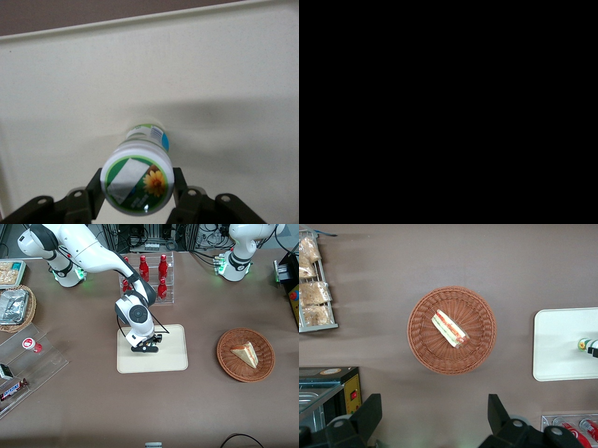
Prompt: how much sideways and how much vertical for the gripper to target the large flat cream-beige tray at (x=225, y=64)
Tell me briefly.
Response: Move the gripper 87 mm to the right and 98 mm up.

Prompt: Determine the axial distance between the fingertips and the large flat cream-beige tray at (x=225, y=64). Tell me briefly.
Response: Something like 49 mm.

